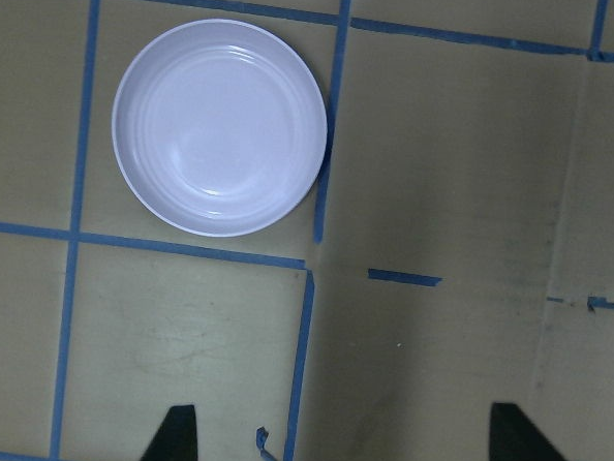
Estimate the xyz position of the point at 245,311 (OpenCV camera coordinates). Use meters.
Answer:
(-0.062, 0.082, 0.483)

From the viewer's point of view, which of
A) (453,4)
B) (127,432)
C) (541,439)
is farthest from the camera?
(127,432)

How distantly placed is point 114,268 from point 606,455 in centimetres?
54.3

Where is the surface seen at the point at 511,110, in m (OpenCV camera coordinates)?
(0.200, -0.118, 0.467)

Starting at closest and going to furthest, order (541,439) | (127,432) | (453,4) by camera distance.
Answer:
(541,439), (453,4), (127,432)

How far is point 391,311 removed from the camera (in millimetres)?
482

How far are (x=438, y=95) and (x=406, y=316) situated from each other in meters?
0.221

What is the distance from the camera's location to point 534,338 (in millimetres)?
484

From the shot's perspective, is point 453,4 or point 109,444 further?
point 109,444

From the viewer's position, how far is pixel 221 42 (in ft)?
1.485

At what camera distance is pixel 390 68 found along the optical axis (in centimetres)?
46.5

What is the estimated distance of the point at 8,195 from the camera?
0.476m

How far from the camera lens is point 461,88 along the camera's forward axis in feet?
1.529

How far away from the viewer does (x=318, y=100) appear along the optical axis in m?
0.447

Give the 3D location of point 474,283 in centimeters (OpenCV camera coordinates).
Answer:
(16.9, 5.4, 48.0)

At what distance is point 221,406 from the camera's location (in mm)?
491

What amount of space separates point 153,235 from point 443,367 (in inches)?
12.71

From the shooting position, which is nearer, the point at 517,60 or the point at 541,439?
the point at 541,439

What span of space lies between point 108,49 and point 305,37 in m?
0.192

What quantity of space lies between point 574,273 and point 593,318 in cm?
5.2

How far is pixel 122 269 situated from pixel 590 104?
49.1 centimetres

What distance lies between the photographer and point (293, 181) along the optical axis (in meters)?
0.462
